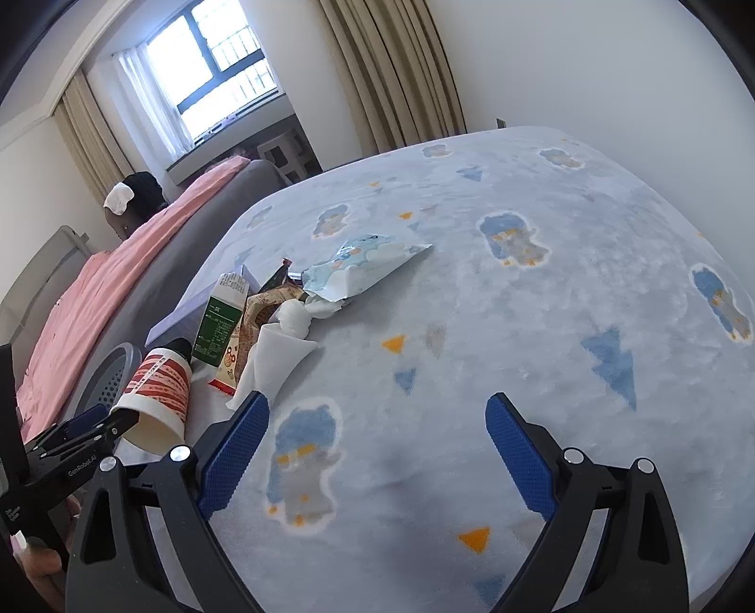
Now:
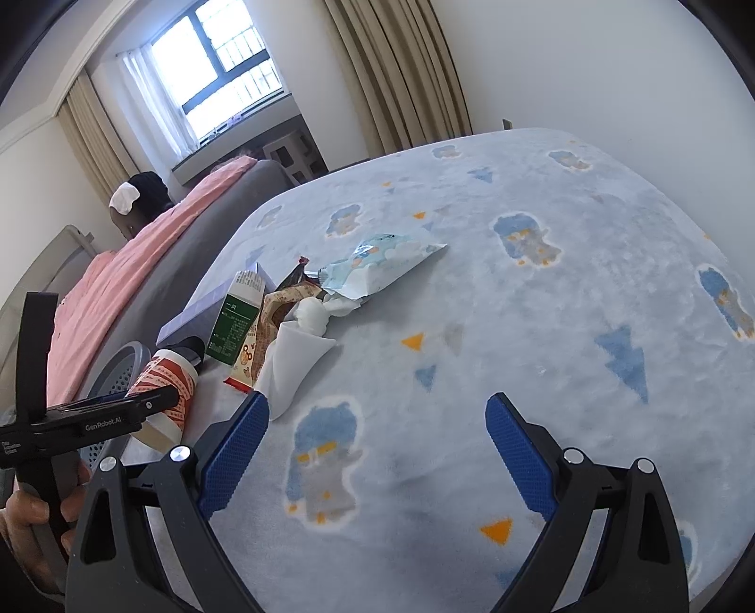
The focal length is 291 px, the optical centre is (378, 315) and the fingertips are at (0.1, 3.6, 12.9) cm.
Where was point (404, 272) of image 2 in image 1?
[386, 273]
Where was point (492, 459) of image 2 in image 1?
[470, 465]
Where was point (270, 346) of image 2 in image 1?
[252, 348]
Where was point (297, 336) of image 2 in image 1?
[278, 339]
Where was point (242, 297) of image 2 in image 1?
[225, 299]
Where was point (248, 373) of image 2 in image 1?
[232, 375]
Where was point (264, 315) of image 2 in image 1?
[246, 317]
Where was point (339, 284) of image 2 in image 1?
[319, 285]
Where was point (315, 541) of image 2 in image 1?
[294, 543]
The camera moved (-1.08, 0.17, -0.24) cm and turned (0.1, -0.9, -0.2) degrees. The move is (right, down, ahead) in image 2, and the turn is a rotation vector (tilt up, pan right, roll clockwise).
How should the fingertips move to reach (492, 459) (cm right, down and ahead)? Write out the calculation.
In image 1: (470, 465)
Lens distortion: too large to triangulate
Estimated depth: about 13.0 cm
Right of the camera: about 6.0 cm
Down from the camera: about 7.5 cm
From the fingertips = (right, down, depth) - fingertips = (6.0, 7.5, 13.0) - (0.1, 3.6, 12.9) = (5.9, 3.9, 0.1) cm
Would closing now pinch that exact spot? no
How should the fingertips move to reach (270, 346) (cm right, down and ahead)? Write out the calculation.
In image 1: (252, 348)
Lens distortion: too large to triangulate
Estimated depth: about 20.6 cm
Right of the camera: about -8.1 cm
Down from the camera: about 2.3 cm
From the fingertips = (right, down, depth) - fingertips = (-8.1, 2.3, 20.6) - (0.1, 3.6, 12.9) = (-8.2, -1.3, 7.7) cm
Would closing now pinch that exact spot? no
